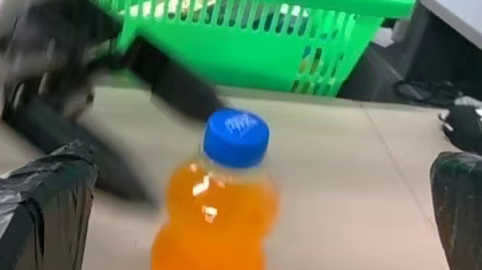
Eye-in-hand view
Can you estimate how wide the blue cap actually is? Roughly is fine. Say it as you would aloud.
Answer: Twenty-nine millimetres.
